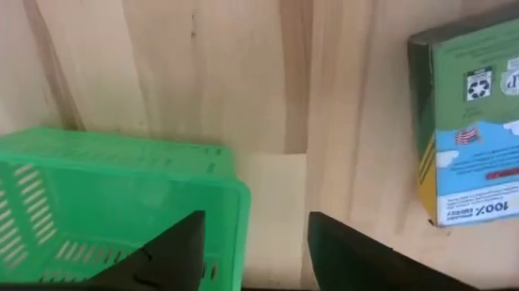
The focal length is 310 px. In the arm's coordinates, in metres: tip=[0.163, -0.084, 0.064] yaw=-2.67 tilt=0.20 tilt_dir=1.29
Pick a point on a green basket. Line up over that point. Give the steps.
Green basket: at (59, 197)
Going straight down, the gripper lands at: (271, 139)
Gap right in the image ≈ -0.146 m
Gap up in the image ≈ -0.051 m
Image right, in the arm's axes = (cos(yaw), sin(yaw)) = (cos(-2.67), sin(-2.67)) = (-0.891, -0.454)
Image up, in the arm's axes = (-sin(yaw), cos(yaw)) = (0.454, -0.891)
Move = gap right × image right + gap up × image up = -0.146 × (-0.891, -0.454) + (-0.051) × (0.454, -0.891) = (0.107, 0.112) m
New position = tip + move = (0.163, -0.084) + (0.107, 0.112) = (0.270, 0.028) m
Distance to move = √(0.107² + 0.112²) = 0.155 m
Lined up already (within 0.02 m)? 0.155 ≥ 0.02, so no
